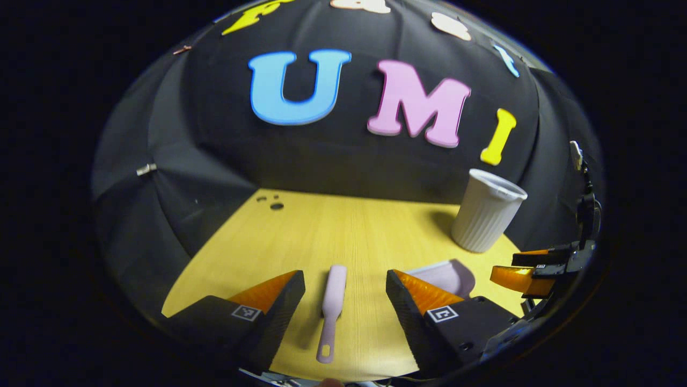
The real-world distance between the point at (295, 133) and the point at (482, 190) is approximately 0.619 m.
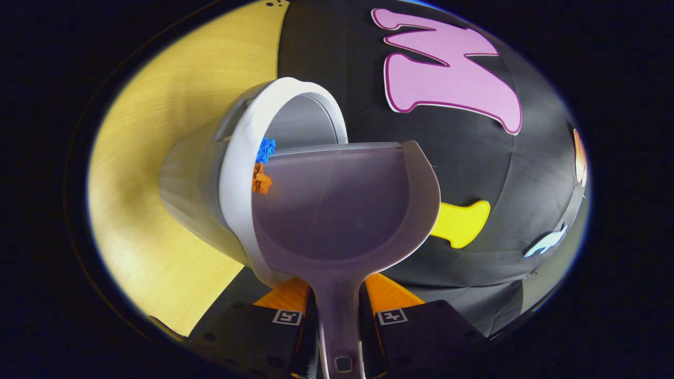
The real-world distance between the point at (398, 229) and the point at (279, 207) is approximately 0.116 m.
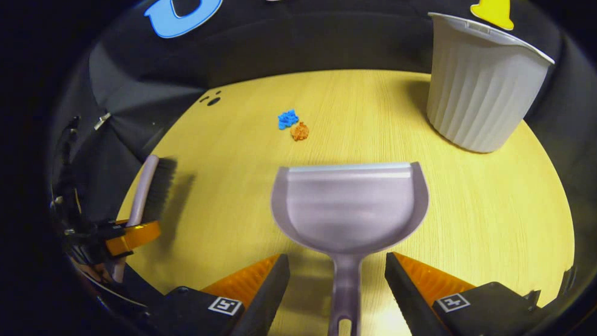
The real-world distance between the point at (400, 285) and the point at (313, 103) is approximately 0.419 m.
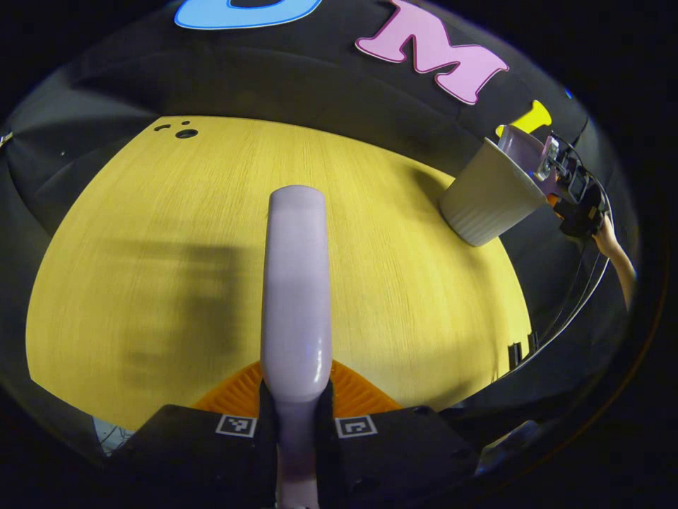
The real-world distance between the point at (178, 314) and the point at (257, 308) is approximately 0.091 m.
